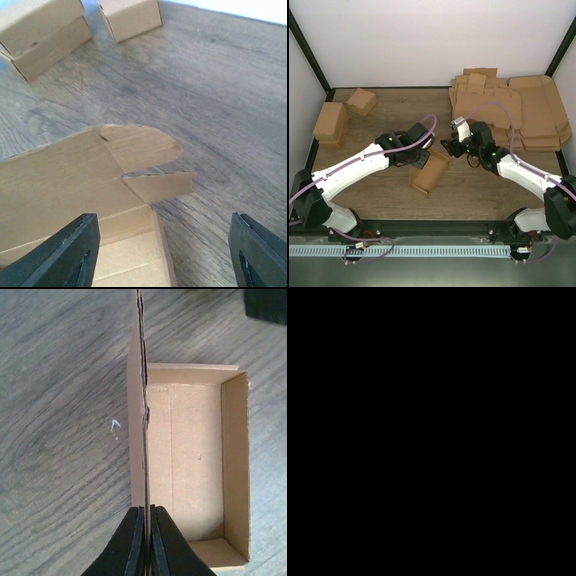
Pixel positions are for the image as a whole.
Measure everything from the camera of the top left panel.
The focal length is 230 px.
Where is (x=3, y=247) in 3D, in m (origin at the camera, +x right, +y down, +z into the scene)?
(-0.116, 0.087, 0.202)

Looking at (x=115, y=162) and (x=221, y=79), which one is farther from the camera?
(x=221, y=79)

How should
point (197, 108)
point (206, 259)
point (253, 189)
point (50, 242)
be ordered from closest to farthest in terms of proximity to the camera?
point (50, 242) → point (206, 259) → point (253, 189) → point (197, 108)

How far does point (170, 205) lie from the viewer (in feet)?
0.89

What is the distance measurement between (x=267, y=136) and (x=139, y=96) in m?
0.21

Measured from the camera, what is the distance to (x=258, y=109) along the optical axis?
318 mm

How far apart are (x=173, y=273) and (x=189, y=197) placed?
82 mm

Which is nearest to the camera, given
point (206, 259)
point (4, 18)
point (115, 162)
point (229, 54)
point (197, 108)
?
point (115, 162)

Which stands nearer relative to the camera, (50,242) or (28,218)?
(50,242)

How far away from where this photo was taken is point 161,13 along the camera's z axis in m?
0.55

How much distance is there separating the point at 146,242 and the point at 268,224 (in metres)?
0.13

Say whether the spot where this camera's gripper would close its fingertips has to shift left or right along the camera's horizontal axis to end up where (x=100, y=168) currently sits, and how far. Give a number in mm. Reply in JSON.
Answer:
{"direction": "left", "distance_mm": 33}

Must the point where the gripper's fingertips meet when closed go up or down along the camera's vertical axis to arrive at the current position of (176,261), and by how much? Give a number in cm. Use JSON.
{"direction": "down", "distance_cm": 8.6}

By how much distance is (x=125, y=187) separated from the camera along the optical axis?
0.523ft

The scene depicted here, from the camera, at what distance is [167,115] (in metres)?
0.35

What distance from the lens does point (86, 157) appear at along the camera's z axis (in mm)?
126

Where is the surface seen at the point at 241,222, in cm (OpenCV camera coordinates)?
(3.6, 2.9, 8.3)

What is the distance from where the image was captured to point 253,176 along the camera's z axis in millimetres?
265

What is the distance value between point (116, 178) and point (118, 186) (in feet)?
0.04

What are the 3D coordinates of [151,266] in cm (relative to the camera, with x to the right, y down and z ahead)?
(0.8, 12.6, 23.6)

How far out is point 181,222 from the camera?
0.26 meters

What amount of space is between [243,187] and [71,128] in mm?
278

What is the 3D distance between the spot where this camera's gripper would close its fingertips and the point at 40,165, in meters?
0.07

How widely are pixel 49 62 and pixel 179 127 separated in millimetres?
347

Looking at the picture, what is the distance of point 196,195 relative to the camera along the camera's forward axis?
27.0 cm

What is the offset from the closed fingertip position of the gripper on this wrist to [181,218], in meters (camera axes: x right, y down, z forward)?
(0.034, 0.049, 0.165)
